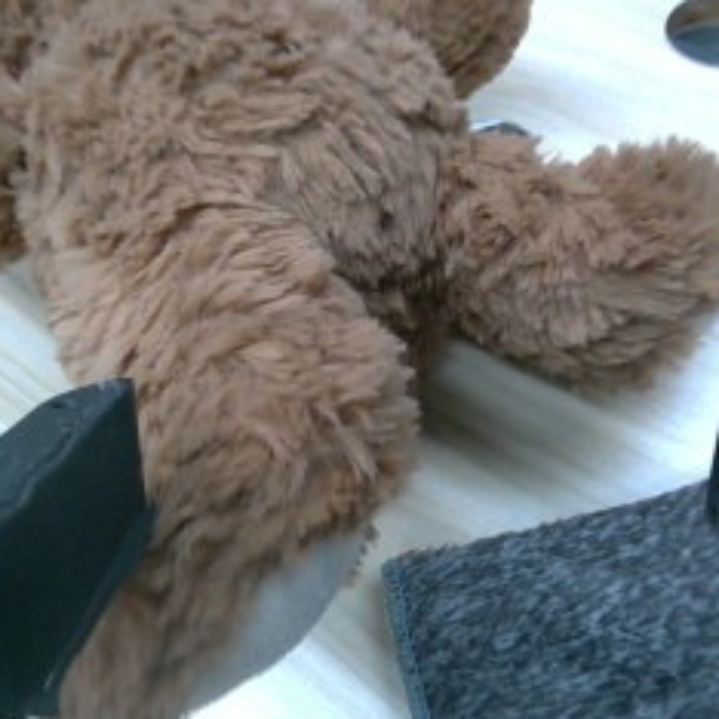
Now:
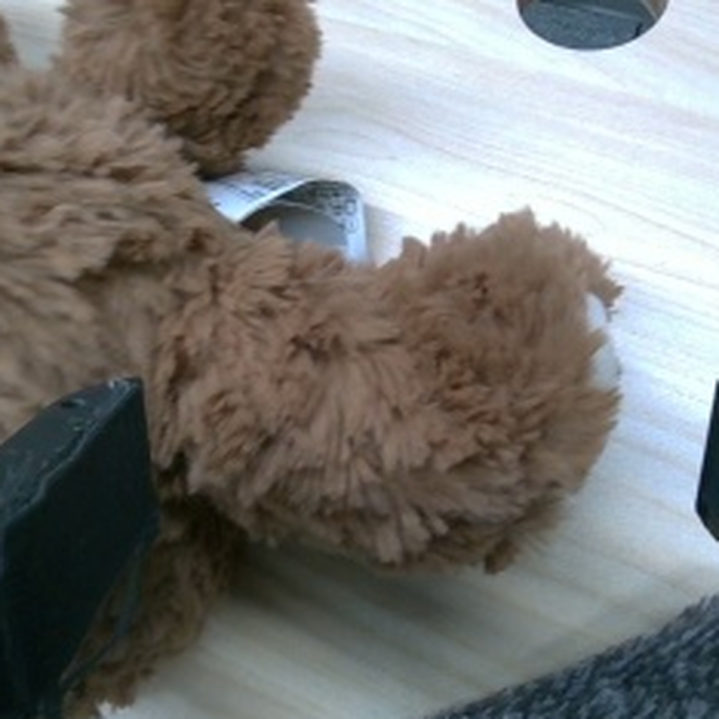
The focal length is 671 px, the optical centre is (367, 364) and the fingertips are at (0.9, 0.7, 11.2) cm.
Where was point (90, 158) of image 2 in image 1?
[403, 53]
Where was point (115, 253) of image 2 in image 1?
[423, 108]
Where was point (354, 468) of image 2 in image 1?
[565, 268]
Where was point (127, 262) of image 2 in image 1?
[425, 119]
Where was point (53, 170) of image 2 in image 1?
[383, 56]
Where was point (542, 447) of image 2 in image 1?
[699, 268]
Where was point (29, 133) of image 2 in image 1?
[369, 31]
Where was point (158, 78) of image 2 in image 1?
[419, 27]
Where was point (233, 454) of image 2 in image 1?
[487, 244]
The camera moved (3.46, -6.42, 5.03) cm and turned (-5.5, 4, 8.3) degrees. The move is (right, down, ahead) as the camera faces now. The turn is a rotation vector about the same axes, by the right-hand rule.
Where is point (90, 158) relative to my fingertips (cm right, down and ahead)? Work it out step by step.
In image 1: (403, 53)
Lens distortion: small
Corrected for the turn = (403, 53) rotated by (5.5, -4, -8.3) degrees = (304, -28)
Shift in x = 304 − 90 = 214 px
Pixels from centre = 304 − 367 = -63 px
Depth = (focal length × move right − pixels from centre × move ahead) / shift = (671 × 3.46 − (-63) × 5.03) / 214 = (2321.66 − (-316.89)) / 214 = 2638.55 / 214 = 12.3 cm
Right of the camera = (x − centre x) × depth / focal length = (90 − 367) × 12.3 / 671 = -5.1 cm
Down from the camera = (y − centre y) × depth / focal length = (158 − 364) × 12.3 / 671 = -3.8 cm
Offset = (right, down, depth) − fingertips = (-5.1, -3.8, 12.3) − (0.9, 0.7, 11.2) = (-6.0, -4.5, 1.1) cm
Between the fingers? no
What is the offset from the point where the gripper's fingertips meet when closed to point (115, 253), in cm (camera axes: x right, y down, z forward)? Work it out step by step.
In image 1: (423, 108)
Lens distortion: small
Corrected for the turn = (423, 108) rotated by (5.5, -4, -8.3) degrees = (334, 30)
Shift in y = 30 − 253 = -223 px
Pixels from centre = 30 − 364 = -334 px
Depth = (focal length × move down − pixels from centre × move ahead) / shift = (671 × (-6.42) − (-334) × 5.03) / (-223) = (-4307.82 − (-1680.02)) / (-223) = -2627.8 / (-223) = 11.8 cm
Right of the camera = (x − centre x) × depth / focal length = (115 − 367) × 11.8 / 671 = -4.4 cm
Down from the camera = (y − centre y) × depth / focal length = (253 − 364) × 11.8 / 671 = -2.0 cm
Offset = (right, down, depth) − fingertips = (-4.4, -2.0, 11.8) − (0.9, 0.7, 11.2) = (-5.3, -2.7, 0.6) cm
Between the fingers? no
